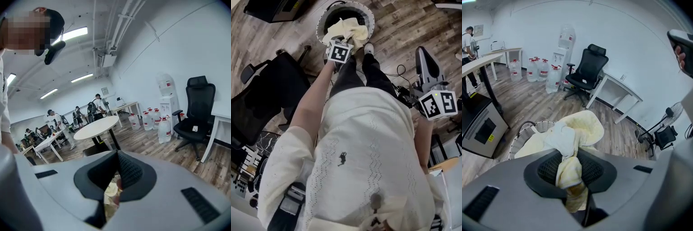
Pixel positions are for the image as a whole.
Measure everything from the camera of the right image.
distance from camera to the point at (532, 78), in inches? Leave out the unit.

59.1

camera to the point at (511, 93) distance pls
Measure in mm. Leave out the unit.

1071

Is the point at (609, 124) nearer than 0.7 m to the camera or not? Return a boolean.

False

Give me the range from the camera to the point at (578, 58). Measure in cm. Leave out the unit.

142.8

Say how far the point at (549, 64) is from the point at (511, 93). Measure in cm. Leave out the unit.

137.8

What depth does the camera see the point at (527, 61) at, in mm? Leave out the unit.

1684

